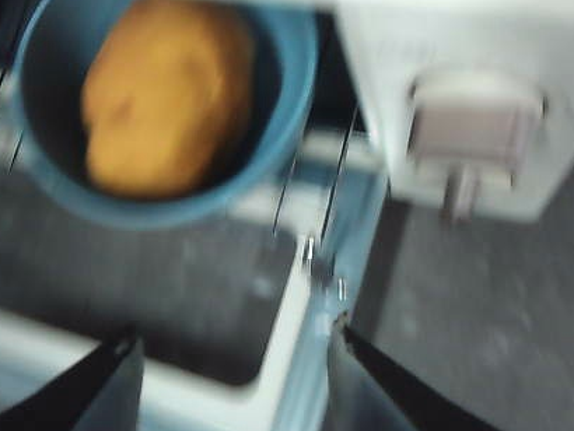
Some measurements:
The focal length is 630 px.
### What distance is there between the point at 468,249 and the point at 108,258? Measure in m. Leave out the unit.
0.200

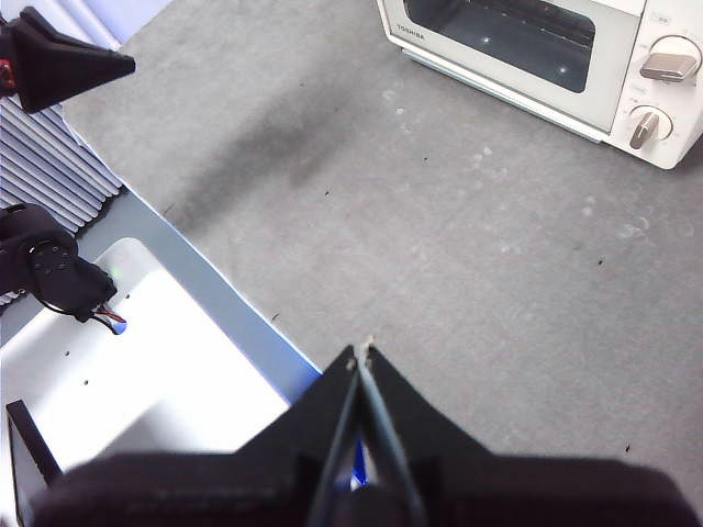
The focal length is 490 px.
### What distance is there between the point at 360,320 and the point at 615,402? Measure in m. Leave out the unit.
0.239

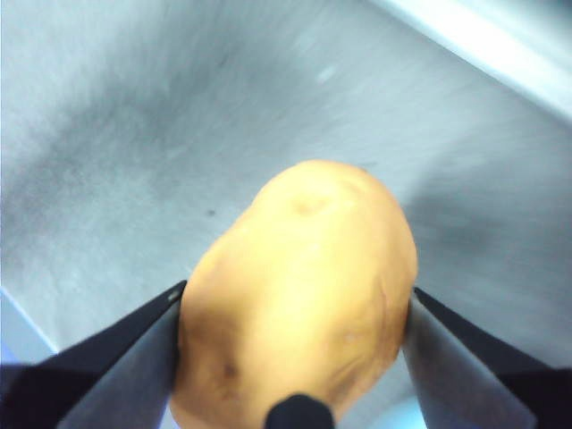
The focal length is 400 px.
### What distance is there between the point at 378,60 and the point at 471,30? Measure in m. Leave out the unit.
0.068

